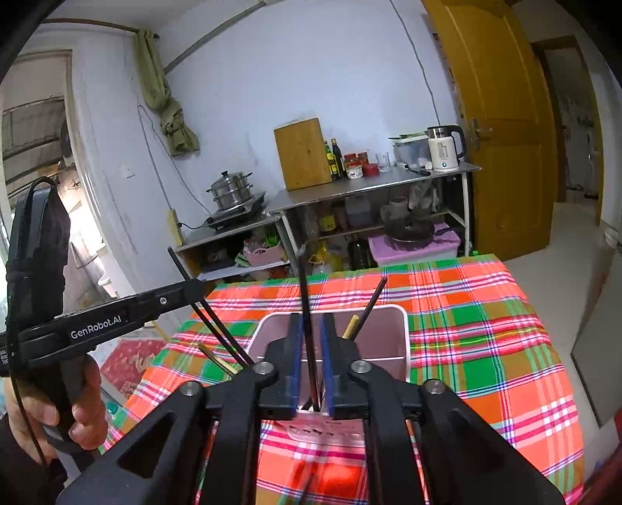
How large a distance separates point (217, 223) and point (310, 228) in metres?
0.60

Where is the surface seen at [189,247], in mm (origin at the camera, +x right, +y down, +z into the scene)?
(-748, -81, 1358)

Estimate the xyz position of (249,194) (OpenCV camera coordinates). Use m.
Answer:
(-0.371, -0.408, 1.414)

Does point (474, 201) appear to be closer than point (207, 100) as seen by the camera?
Yes

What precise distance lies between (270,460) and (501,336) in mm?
351

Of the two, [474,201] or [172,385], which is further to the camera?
[474,201]

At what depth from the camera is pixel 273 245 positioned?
1342 millimetres

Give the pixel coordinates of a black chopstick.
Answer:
[370, 307]

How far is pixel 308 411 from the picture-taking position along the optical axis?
0.572ft

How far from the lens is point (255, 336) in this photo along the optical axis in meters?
0.23

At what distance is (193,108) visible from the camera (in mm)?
1361

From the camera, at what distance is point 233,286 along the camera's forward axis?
656mm

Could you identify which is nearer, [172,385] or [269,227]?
[172,385]

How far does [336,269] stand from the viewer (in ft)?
5.55

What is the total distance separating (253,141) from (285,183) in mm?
386

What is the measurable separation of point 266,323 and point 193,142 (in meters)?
1.73

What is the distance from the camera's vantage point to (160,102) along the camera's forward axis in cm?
114.3

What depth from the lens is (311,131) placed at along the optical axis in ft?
4.52
